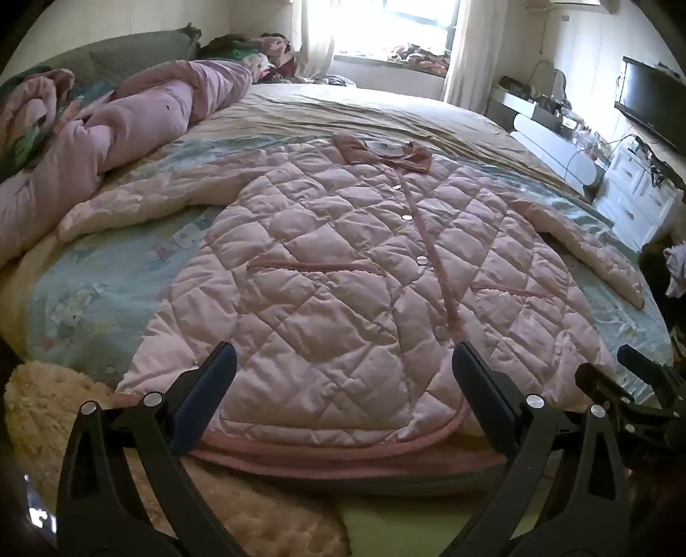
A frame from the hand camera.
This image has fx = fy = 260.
<question>What depth does the camera see the point at (562, 201) at? No need to be exact.</question>
<answer>About 23 inches</answer>
<question>Quick one: depth of the point at (323, 146)? No need to be exact.</question>
<answer>About 21 inches</answer>
<question>Give the 3D distance separating the point at (323, 146) and the point at (265, 192). No need to be exact.</question>
<answer>About 9 inches</answer>
<question>Is it the point at (203, 381) or the point at (278, 142) that's closer to the camera?</question>
<answer>The point at (203, 381)</answer>
<question>What's the distance to the point at (313, 250) from the camera position? No need to be exact.</question>
<answer>About 12 inches</answer>
